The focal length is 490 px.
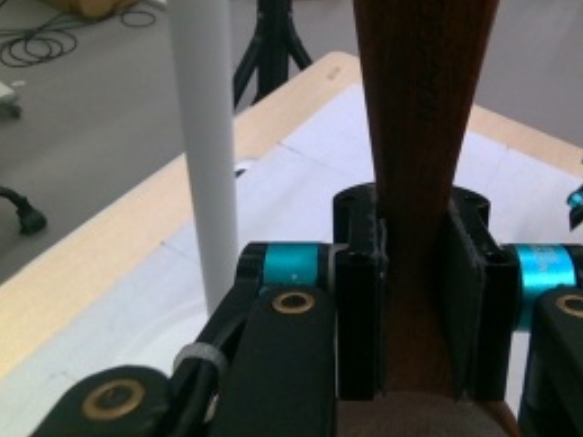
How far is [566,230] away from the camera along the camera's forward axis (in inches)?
21.63

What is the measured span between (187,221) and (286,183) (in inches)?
4.77

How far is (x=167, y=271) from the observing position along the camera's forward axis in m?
0.49

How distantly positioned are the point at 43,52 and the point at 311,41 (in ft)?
3.38

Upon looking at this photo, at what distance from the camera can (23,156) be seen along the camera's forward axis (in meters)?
1.51

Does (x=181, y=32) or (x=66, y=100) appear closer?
(x=181, y=32)

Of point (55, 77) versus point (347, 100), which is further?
point (55, 77)

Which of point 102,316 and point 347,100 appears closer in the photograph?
point 102,316

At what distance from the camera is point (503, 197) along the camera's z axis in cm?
58.4

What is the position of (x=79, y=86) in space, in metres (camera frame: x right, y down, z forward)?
(-0.708, -0.450, 1.756)

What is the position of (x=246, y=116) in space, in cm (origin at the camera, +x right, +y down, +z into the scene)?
(-6.0, -14.2, 68.9)

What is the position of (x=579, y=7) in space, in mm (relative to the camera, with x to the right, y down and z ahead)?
(1727, -1268, 2675)

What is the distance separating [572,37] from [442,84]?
9.526ft

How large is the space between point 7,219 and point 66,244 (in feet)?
3.12

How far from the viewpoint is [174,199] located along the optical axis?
565 mm

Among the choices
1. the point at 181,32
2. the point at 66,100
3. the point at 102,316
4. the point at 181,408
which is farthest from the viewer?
the point at 66,100

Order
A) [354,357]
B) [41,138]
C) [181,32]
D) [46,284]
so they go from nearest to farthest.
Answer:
1. [354,357]
2. [181,32]
3. [46,284]
4. [41,138]

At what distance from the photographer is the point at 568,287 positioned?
6.9 cm

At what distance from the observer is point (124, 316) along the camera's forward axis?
453 millimetres

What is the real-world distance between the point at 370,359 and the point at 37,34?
223.3cm

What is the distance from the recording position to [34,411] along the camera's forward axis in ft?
1.30

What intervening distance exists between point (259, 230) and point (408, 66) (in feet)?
1.51

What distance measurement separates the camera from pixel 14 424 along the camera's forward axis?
1.277 ft
